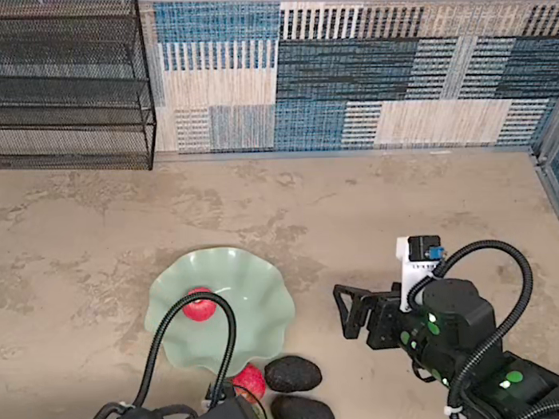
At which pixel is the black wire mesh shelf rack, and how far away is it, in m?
(39, 78), 1.127 m
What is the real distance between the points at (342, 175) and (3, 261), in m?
0.661
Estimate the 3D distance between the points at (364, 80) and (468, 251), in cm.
54.3
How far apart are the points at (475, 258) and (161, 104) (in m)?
0.687
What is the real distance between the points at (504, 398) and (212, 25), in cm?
74.7
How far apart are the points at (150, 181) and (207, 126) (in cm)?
16.1
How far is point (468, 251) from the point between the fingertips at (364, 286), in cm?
17.3
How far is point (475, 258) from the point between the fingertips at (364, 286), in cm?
17.4
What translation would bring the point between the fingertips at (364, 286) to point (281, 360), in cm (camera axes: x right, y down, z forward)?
-10.8, 11.9, 7.6
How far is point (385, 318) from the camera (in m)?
0.729
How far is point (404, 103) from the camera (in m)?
1.198
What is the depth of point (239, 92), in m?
1.156
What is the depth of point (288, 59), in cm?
110.6
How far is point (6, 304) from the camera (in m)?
1.024
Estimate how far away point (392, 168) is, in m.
1.214
